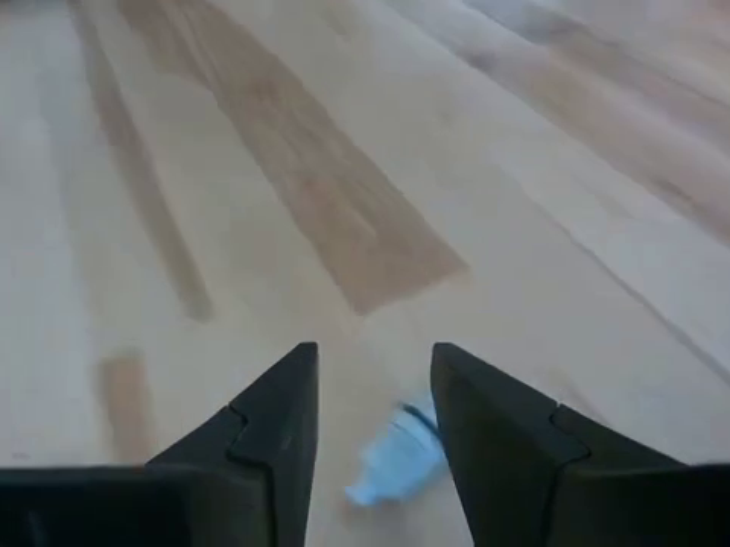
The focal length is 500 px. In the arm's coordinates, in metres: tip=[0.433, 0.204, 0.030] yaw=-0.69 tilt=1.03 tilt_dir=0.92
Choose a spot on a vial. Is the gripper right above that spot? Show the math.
Vial: pixel (396, 450)
Spot straight below the gripper: (375, 436)
Offset right in the picture ≈ 0.005 m
Offset up in the picture ≈ -0.009 m
Picture right, in the arm's axes = (cos(yaw), sin(yaw)) = (cos(-0.69), sin(-0.69)) = (0.771, -0.637)
Picture up, in the arm's axes = (-sin(yaw), cos(yaw)) = (0.637, 0.771)
Move = offset right × picture right + offset up × picture up = 0.005 × (0.771, -0.637) + (-0.009) × (0.637, 0.771) = (-0.002, -0.010) m
Target = tip + move = (0.433, 0.204) + (-0.002, -0.010) = (0.431, 0.194) m
Distance to move = √((-0.002)² + (-0.010)²) = 0.010 m
Lined up (within 0.02 m)? 0.010 < 0.02, so yes
